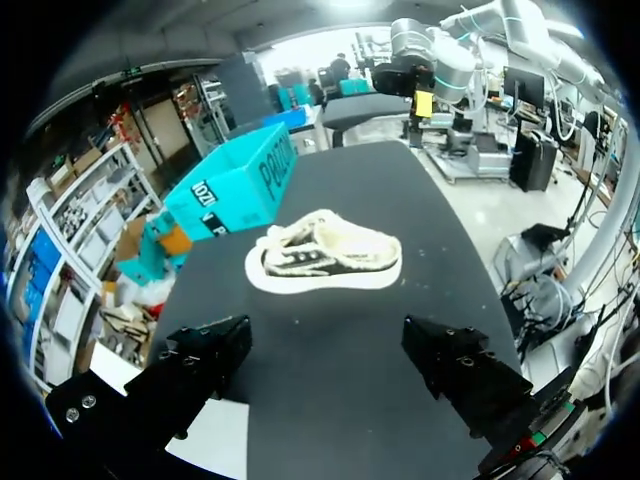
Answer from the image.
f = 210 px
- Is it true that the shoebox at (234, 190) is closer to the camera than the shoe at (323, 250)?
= no
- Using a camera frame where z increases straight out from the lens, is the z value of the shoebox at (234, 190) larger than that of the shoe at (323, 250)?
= yes
